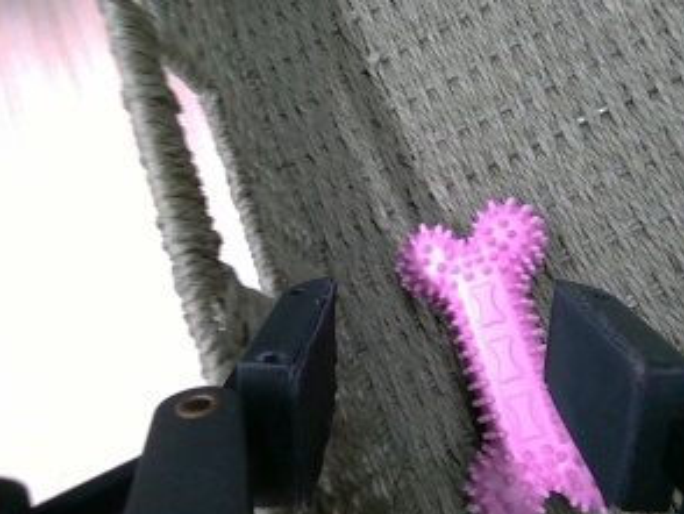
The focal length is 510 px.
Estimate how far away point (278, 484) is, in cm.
7.4
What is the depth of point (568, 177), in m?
0.211
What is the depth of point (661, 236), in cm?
19.7
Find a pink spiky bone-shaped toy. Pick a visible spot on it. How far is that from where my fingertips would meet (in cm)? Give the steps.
Where the fingertips would meet: pixel (432, 308), depth ~ 11.2 cm
Pink spiky bone-shaped toy: pixel (466, 273), depth ~ 18.5 cm
Forward = object depth - fingertip depth = 18.5 - 11.2 = 7.3 cm
Right of the fingertips ~ 1.8 cm
Down from the fingertips ~ -0.9 cm
Straight-line distance = sqrt(forward**2 + right**2 + down**2) = sqrt(7.3**2 + 1.8**2 + (-0.9)**2) = 7.6 cm
